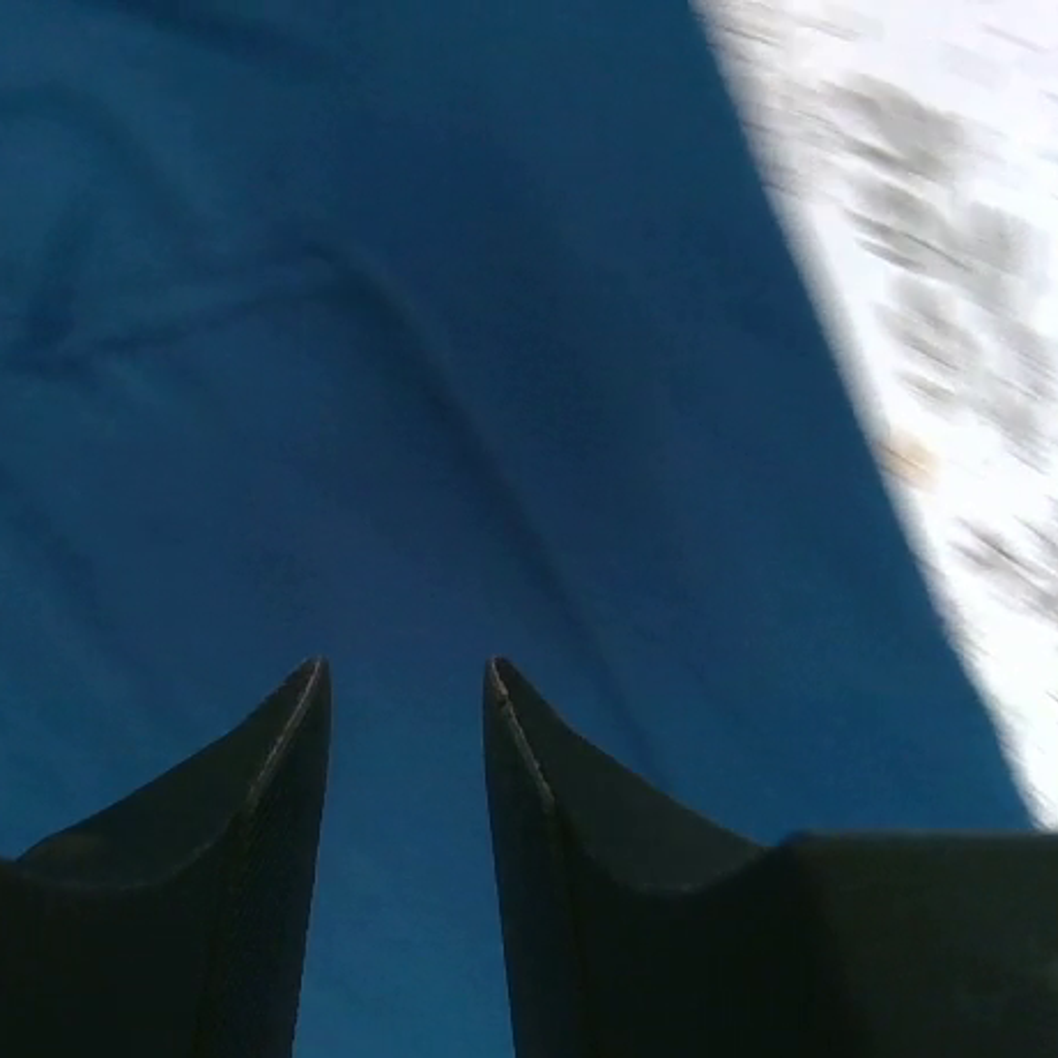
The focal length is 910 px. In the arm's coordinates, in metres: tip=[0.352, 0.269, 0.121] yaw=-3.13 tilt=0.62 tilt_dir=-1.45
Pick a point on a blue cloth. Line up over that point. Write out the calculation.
Blue cloth: at (148, 355)
Where the gripper would land: (439, 535)
Offset right in the image ≈ -0.078 m
Offset up in the image ≈ 0.049 m
Image right, in the arm's axes = (cos(yaw), sin(yaw)) = (cos(-3.13), sin(-3.13)) = (-1.000, -0.012)
Image up, in the arm's axes = (-sin(yaw), cos(yaw)) = (0.012, -1.000)
Move = offset right × image right + offset up × image up = -0.078 × (-1.000, -0.012) + 0.049 × (0.012, -1.000) = (0.079, -0.048) m
Goal = tip + move = (0.352, 0.269) + (0.079, -0.048) = (0.431, 0.221) m
Distance to move = √(0.079² + (-0.048)²) = 0.092 m
Lined up to begin with (within 0.02 m)? 0.092 ≥ 0.02, so no
